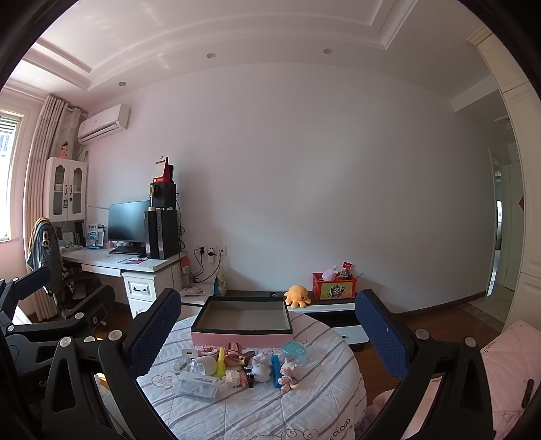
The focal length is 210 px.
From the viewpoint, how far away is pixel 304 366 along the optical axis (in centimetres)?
42.2

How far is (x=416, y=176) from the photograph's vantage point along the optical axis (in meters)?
1.606

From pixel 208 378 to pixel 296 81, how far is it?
2181 millimetres

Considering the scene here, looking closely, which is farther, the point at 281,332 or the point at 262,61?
the point at 262,61

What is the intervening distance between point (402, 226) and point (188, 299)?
6.401ft

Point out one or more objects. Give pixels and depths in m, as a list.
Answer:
- red box (334, 286): 1.501 m
- low cabinet (325, 305): 1.425 m

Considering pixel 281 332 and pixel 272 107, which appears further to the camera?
pixel 272 107

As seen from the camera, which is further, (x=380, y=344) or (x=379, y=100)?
(x=379, y=100)

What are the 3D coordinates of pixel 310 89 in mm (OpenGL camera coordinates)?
(418, 1334, -1599)

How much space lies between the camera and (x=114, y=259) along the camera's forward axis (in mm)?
1367

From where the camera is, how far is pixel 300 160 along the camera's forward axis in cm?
166.1

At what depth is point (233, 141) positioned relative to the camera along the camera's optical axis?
5.496ft

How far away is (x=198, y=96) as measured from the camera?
165.6 cm

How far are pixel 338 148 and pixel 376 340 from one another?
1.833 m

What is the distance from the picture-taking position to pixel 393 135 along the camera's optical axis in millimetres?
1590

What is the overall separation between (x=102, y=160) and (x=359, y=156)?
274.3cm

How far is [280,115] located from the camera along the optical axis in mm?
1639

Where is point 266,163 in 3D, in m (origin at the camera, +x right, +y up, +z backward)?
(0.005, 0.568, -1.676)
